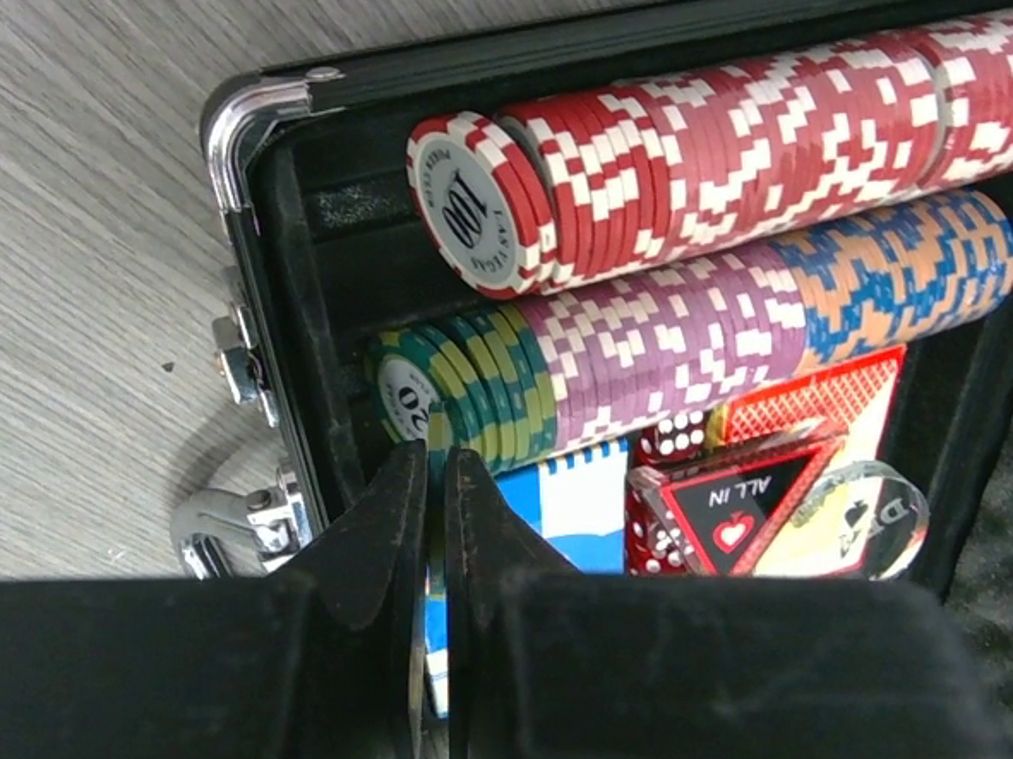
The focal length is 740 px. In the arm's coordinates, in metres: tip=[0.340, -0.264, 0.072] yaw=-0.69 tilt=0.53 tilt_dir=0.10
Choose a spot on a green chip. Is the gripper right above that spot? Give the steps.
Green chip: pixel (456, 326)
Spot straight below the gripper: (386, 404)
Offset right in the image ≈ 0.015 m
Offset up in the image ≈ 0.019 m
Image right, in the arm's axes = (cos(yaw), sin(yaw)) = (cos(-0.69), sin(-0.69)) = (0.771, -0.637)
Image up, in the arm's axes = (-sin(yaw), cos(yaw)) = (0.637, 0.771)
Move = offset right × image right + offset up × image up = 0.015 × (0.771, -0.637) + 0.019 × (0.637, 0.771) = (0.024, 0.005) m
Target = tip + move = (0.340, -0.264) + (0.024, 0.005) = (0.364, -0.259) m
Distance to move = √(0.024² + 0.005²) = 0.025 m
Lined up (within 0.02 m)? 0.025 ≥ 0.02, so no
